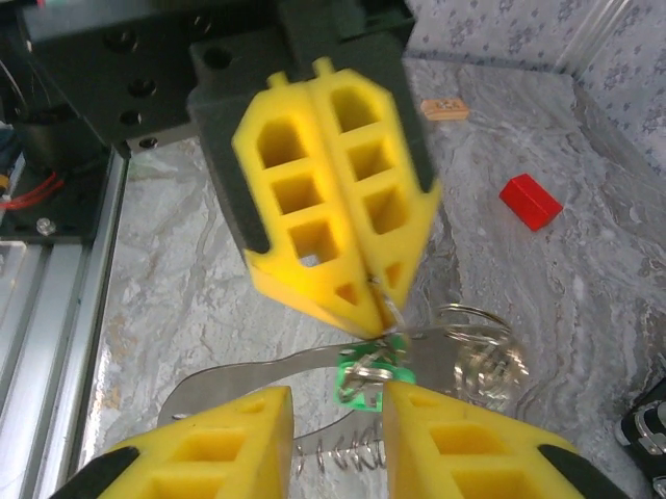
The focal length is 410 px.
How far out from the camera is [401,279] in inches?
3.91

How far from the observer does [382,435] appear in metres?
0.293

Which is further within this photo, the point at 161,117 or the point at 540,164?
the point at 540,164

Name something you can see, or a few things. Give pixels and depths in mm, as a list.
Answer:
- green key (365, 377): 106 mm

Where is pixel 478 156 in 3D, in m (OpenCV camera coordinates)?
(0.187, -0.122, 0.527)

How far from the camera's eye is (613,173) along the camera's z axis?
1.861ft

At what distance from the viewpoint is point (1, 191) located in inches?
13.85

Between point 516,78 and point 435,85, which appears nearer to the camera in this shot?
point 435,85

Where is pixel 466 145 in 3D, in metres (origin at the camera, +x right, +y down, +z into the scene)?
(0.176, -0.140, 0.538)

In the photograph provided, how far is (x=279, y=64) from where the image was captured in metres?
0.092

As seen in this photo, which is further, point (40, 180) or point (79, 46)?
point (40, 180)

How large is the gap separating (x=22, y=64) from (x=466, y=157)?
455 mm

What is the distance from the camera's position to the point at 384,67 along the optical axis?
0.096m

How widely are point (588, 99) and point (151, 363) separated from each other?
2.536 ft

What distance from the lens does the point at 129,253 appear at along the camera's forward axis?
347 millimetres

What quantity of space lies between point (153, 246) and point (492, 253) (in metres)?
0.334

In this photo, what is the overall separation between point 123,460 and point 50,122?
349 mm

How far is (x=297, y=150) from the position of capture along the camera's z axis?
0.315ft
